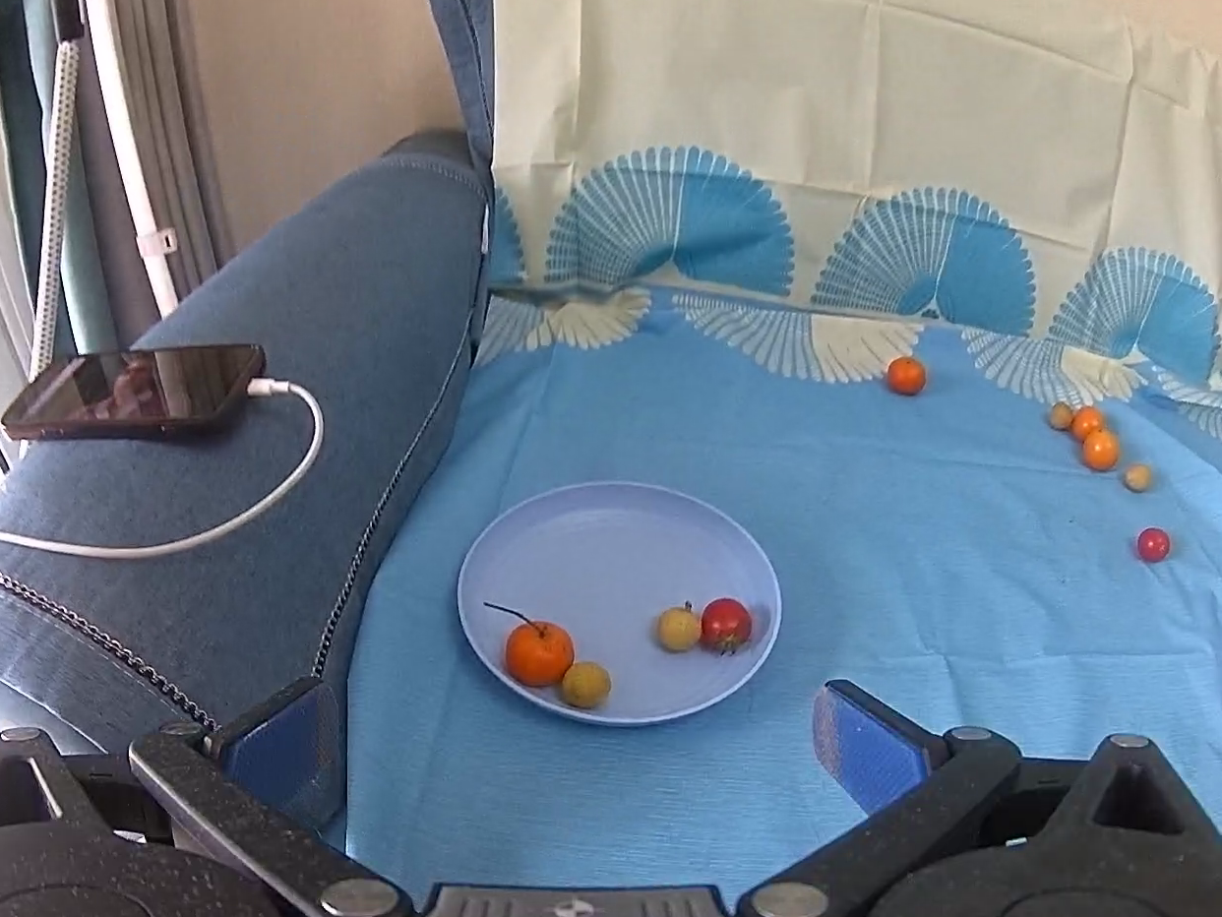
How wide is the plate at column 591, row 559, so I know how far to open the claw in cm? A rough figure will do. Use a full sentence.
Answer:
Width-wise, the plate at column 591, row 559 comes in at 20 cm.
Between the speckled yellow fruit at column 586, row 684 and the plate at column 591, row 559, which is at greater depth? Use a full sentence.
Answer:
Given the speckled yellow fruit at column 586, row 684 and the plate at column 591, row 559, the farther one from the lens is the plate.
